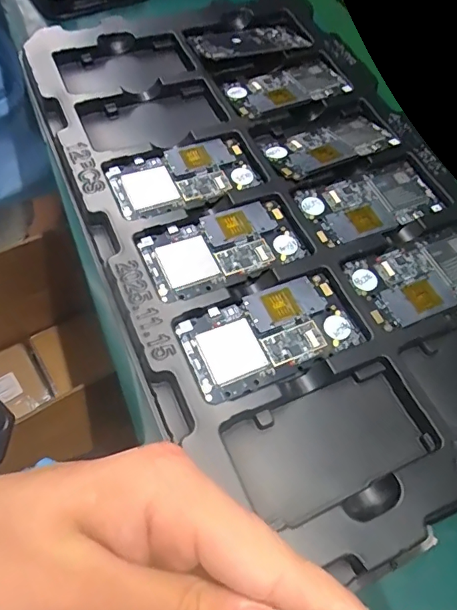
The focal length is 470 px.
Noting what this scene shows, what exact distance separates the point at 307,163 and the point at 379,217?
0.08m

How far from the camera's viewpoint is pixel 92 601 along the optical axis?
0.13m

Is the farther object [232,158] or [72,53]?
[72,53]

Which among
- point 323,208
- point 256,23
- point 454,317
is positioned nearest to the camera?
point 454,317

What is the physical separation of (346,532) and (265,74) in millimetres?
444

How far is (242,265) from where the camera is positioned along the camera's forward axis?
0.38 metres

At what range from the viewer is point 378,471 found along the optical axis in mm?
311

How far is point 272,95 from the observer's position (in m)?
0.48

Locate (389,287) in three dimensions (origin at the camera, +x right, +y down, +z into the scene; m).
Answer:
(0.130, -0.014, 0.377)

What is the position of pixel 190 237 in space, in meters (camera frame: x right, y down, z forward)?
(-0.031, -0.056, 0.390)

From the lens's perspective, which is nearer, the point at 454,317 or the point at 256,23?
the point at 454,317

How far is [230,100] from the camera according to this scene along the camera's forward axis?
47.4 cm

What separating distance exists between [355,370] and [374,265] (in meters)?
0.10

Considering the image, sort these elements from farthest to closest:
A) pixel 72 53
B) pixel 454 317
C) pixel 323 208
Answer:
pixel 72 53, pixel 323 208, pixel 454 317

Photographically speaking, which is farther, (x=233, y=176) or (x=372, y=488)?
(x=233, y=176)

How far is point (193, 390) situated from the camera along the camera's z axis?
317 millimetres

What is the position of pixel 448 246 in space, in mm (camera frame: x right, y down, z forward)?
(188, -50, 402)

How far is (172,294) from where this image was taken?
35.6 cm

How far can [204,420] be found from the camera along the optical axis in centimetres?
30.6

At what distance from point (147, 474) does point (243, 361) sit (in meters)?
0.19

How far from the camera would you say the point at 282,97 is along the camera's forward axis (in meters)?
0.47

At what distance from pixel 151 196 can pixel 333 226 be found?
15.9 cm

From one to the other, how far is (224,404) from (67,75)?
0.40m
